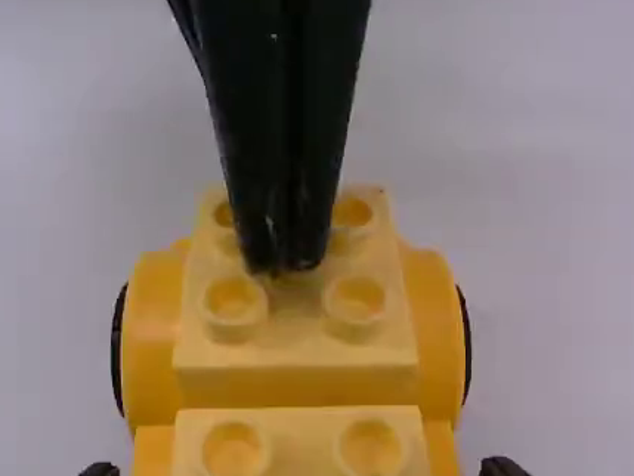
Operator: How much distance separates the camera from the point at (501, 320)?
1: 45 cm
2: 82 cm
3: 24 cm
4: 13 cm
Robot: 4
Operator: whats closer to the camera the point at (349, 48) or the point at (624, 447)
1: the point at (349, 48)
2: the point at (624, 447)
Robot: 1
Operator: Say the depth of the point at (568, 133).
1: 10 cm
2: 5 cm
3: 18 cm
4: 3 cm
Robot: 3
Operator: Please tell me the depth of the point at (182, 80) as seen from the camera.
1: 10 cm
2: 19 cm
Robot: 2
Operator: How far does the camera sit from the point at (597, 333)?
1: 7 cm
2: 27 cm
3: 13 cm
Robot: 3
